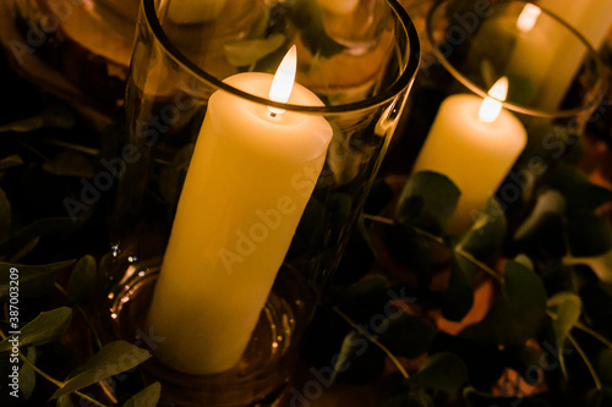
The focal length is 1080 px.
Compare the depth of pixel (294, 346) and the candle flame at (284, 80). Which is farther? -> pixel (294, 346)
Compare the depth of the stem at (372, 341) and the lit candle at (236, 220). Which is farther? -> the stem
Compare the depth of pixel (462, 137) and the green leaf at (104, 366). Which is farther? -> pixel (462, 137)
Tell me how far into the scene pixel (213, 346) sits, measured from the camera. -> around 519 mm
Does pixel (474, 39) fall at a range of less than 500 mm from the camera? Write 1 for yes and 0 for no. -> 0
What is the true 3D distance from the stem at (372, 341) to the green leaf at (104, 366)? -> around 161 mm
